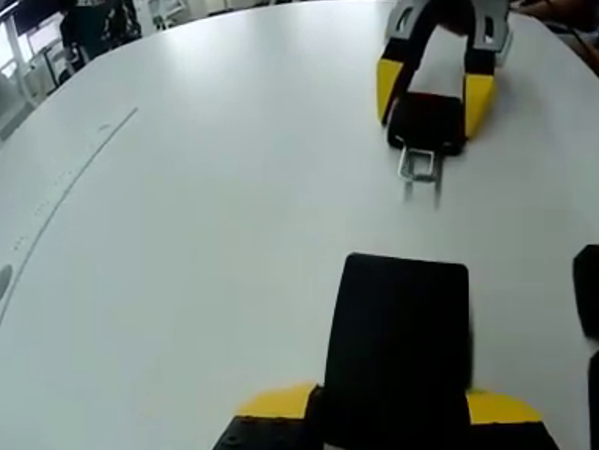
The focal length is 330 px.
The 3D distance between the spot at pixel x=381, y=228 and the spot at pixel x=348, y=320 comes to 77 millimetres.
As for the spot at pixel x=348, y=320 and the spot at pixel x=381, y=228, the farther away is the spot at pixel x=381, y=228.
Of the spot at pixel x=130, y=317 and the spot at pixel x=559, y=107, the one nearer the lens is the spot at pixel x=130, y=317.
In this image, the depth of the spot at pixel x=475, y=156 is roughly 195 millimetres.
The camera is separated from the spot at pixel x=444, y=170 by 190 millimetres.
